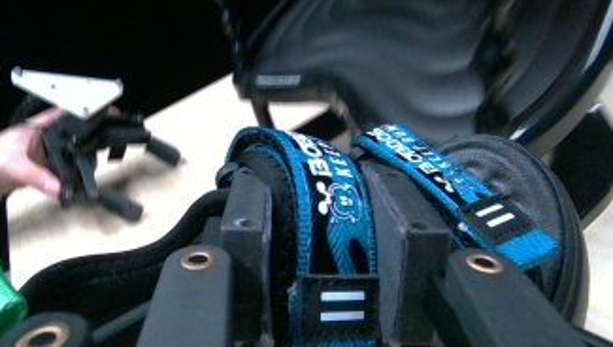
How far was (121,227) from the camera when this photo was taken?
39.4 cm

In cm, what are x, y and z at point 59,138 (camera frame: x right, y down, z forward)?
(-23.9, -3.4, 37.8)

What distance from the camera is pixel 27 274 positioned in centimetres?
37.5

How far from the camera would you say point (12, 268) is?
38.9 centimetres

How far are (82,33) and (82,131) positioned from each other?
822 mm

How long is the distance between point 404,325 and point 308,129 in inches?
14.12

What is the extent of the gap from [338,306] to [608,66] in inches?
7.21

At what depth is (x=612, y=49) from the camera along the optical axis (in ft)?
0.625

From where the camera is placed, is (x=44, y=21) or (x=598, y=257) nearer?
(x=598, y=257)

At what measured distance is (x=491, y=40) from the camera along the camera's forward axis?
0.532 ft

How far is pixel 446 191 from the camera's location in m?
0.092

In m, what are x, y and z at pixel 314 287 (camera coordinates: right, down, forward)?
(0.001, 0.022, 0.080)

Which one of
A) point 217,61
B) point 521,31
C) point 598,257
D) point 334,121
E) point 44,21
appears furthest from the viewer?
point 217,61

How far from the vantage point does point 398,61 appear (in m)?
0.265

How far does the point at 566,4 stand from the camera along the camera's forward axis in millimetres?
214

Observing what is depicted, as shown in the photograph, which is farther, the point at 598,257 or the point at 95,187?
the point at 95,187

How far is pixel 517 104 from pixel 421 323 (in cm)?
15.6

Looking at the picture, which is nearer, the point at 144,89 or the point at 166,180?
the point at 166,180

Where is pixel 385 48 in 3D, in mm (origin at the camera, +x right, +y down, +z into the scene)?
(53, -85, 279)

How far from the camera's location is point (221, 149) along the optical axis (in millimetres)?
461

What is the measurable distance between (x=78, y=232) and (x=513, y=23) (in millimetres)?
416

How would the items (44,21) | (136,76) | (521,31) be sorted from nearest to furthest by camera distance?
(521,31) < (44,21) < (136,76)

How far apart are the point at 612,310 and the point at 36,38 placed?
1.211 m
